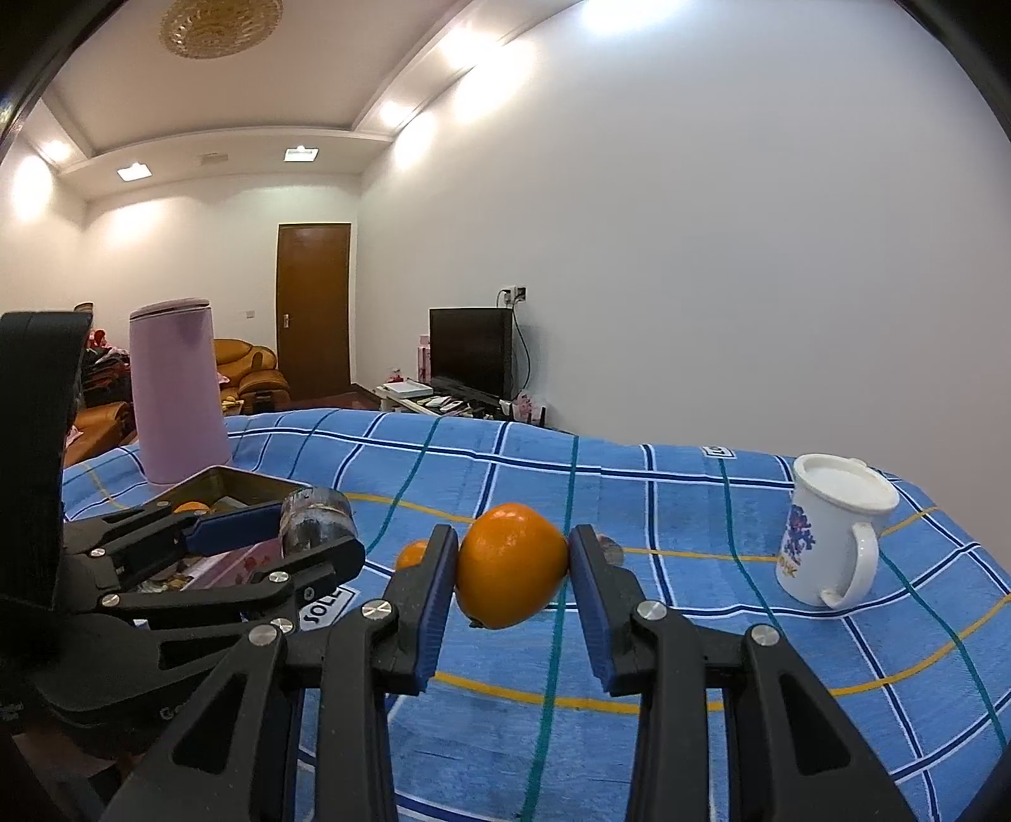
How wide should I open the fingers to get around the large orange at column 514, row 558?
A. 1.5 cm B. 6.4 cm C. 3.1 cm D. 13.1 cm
C. 3.1 cm

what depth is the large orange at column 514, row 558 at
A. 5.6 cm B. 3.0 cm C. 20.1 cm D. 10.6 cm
D. 10.6 cm

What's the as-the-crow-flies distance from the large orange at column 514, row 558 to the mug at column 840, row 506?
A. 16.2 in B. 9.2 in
B. 9.2 in

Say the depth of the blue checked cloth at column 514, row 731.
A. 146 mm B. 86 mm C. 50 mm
A. 146 mm

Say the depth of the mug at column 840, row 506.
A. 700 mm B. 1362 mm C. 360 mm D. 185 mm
D. 185 mm

